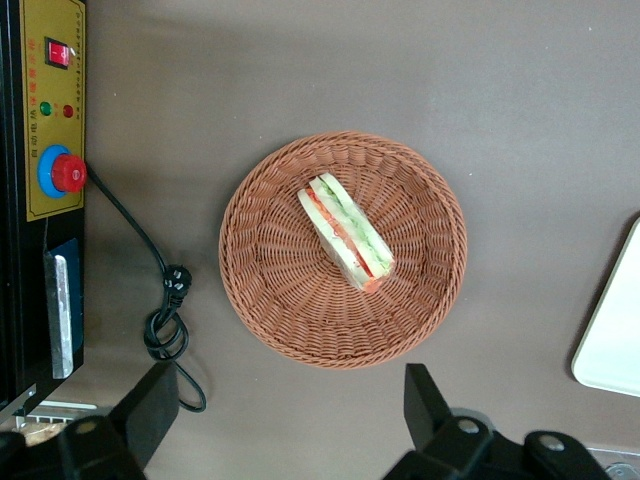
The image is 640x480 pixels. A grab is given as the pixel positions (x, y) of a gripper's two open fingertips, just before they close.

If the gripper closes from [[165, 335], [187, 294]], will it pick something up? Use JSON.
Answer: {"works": false, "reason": "too_narrow"}

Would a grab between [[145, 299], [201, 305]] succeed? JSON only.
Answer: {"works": true}

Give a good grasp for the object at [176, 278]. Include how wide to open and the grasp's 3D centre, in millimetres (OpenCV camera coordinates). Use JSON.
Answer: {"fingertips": [[153, 301], [198, 329]], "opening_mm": 72, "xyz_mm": [-203, 98, 536]}

